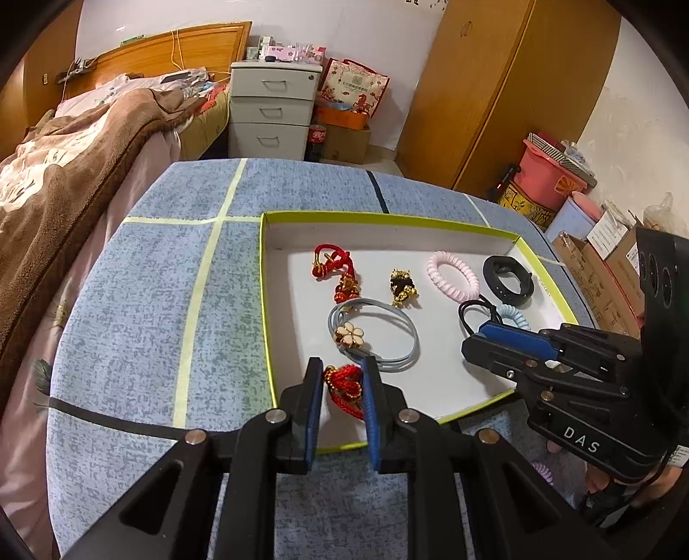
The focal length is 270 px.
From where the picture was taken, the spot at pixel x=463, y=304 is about 19.7 centimetres away.
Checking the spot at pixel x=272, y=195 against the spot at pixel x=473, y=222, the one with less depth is the spot at pixel x=272, y=195.
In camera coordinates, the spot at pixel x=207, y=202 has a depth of 21.4 centimetres.
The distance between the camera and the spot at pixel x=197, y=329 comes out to 14.1 centimetres.
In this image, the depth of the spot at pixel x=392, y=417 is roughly 7.5 centimetres.
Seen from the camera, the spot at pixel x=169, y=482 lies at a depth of 4.5 centimetres.
